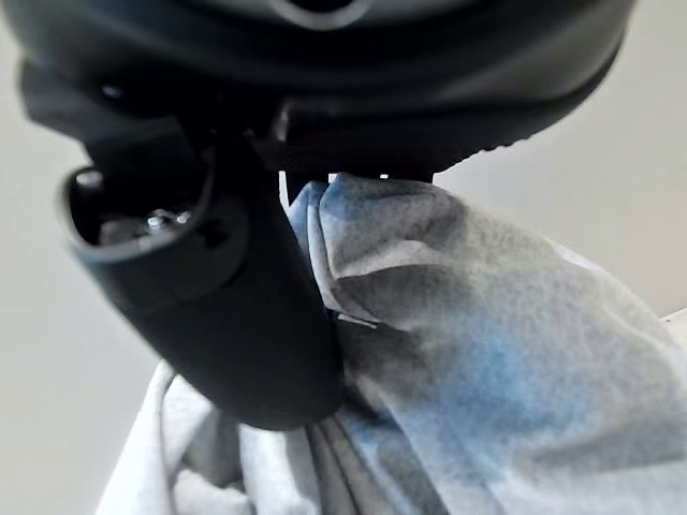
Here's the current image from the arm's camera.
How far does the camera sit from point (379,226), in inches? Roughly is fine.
That's 3 in.
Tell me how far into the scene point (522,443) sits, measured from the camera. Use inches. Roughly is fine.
Maybe 3 in.
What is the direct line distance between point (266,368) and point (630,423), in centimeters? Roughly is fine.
About 8 cm, straight-line.
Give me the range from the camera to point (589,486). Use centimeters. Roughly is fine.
Estimated at 7 cm.
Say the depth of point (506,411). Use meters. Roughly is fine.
Roughly 0.08 m from the viewpoint.
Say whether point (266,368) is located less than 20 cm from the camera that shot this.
yes
